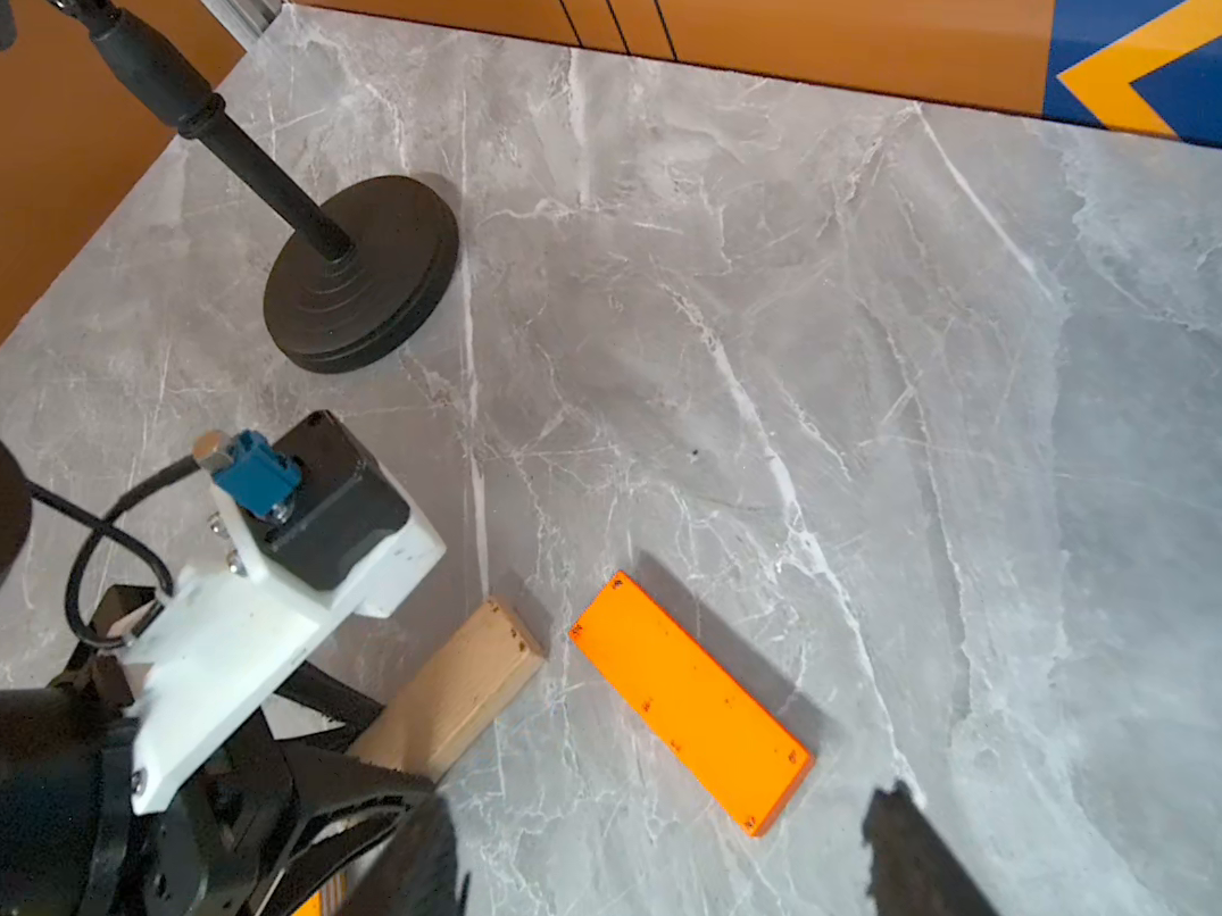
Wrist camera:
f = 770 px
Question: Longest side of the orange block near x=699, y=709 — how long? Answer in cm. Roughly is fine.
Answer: About 9 cm.

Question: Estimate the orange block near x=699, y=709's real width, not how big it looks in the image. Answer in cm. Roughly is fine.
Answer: About 3 cm.

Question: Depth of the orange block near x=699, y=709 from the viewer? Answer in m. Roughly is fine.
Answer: About 0.25 m.

